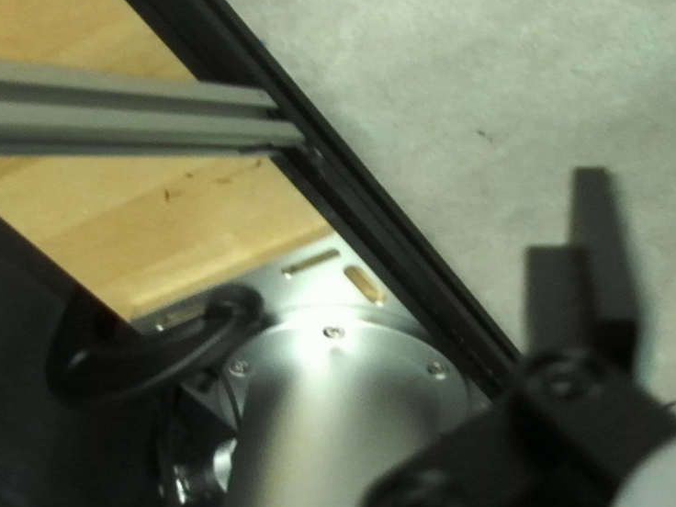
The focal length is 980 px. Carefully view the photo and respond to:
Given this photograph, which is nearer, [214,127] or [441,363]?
[214,127]

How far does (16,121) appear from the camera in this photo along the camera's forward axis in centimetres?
25.6

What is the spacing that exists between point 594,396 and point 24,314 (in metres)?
0.640

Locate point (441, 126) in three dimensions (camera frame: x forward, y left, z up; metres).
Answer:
(0.389, -0.042, 0.051)

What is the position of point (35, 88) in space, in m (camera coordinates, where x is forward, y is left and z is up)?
(0.267, 0.078, 0.044)

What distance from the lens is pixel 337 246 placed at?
1.438 feet

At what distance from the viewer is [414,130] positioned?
391 mm

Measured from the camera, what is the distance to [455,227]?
16.81 inches

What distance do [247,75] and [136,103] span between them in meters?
0.065

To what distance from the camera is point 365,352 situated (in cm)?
46.3

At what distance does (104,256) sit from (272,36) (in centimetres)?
15.2

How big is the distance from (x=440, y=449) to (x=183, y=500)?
0.445 m

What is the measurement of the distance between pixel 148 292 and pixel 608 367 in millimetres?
392

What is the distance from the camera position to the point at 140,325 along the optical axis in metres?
0.490

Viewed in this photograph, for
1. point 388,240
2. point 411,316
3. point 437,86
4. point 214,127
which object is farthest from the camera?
point 411,316

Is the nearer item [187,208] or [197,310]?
[187,208]

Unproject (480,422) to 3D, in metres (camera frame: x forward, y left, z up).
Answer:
(0.110, -0.016, -0.019)

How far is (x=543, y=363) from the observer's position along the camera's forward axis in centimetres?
11.0

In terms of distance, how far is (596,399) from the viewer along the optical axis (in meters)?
0.103

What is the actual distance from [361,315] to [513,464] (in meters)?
0.369

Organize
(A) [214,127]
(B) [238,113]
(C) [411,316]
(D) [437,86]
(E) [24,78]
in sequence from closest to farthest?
(E) [24,78], (A) [214,127], (B) [238,113], (D) [437,86], (C) [411,316]

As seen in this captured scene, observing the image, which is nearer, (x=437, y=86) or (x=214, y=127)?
(x=214, y=127)

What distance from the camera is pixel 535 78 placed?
36.6cm
